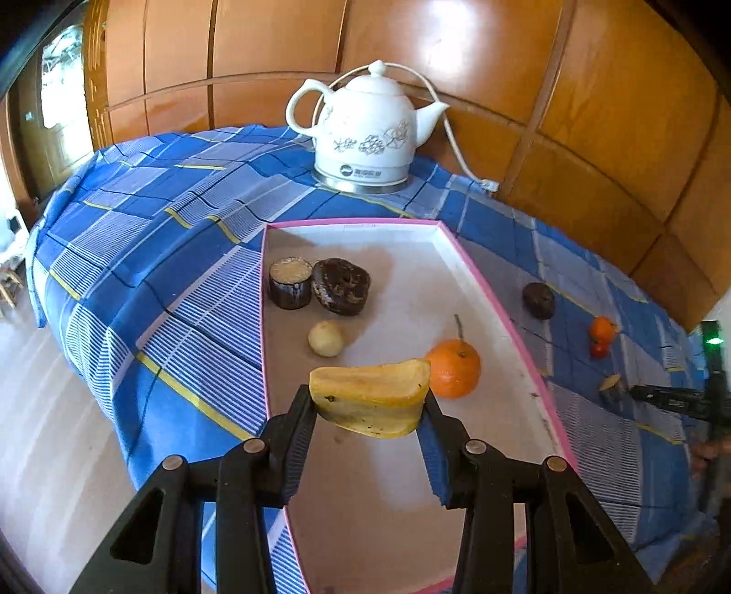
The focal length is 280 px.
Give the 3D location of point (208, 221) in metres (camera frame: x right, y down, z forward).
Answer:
(-0.167, -0.104, 0.256)

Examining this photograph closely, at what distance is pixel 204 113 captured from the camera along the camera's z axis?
0.53 metres

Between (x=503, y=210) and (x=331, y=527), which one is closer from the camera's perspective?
(x=331, y=527)

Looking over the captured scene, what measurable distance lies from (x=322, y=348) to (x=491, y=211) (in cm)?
38.8

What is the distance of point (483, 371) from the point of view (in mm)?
211

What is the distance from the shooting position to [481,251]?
0.33 m

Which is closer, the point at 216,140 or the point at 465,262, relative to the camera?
the point at 465,262

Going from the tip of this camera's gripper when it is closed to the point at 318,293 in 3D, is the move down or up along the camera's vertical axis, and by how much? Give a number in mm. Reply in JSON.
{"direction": "up", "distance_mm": 53}

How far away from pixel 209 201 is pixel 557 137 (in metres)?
0.59

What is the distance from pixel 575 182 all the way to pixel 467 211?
0.27m

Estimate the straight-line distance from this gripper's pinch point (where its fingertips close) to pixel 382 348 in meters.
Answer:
0.08

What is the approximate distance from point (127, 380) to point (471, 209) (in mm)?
480

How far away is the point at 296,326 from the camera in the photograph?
8.41 inches

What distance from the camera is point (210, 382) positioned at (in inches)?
6.74

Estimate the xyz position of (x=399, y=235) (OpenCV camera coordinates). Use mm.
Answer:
(38, -89, 291)

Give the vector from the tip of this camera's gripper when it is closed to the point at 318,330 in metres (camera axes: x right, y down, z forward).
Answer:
(-0.030, -0.027, 0.058)

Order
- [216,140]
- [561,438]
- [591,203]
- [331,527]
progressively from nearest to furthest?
[331,527]
[561,438]
[591,203]
[216,140]

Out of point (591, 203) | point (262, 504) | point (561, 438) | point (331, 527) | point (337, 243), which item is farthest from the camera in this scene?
point (591, 203)

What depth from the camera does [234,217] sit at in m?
0.28

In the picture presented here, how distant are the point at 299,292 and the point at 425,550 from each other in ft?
0.66

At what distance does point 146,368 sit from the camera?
0.17 meters

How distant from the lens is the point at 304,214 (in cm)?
31.9

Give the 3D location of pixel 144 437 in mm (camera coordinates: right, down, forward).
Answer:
(-166, 90, 150)

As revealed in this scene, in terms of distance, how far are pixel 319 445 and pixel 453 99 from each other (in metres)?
0.56

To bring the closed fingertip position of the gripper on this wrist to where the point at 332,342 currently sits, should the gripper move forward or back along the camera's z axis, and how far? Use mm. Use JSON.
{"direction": "forward", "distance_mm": 57}

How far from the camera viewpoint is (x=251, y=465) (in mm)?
65

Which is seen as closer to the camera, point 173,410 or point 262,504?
point 262,504
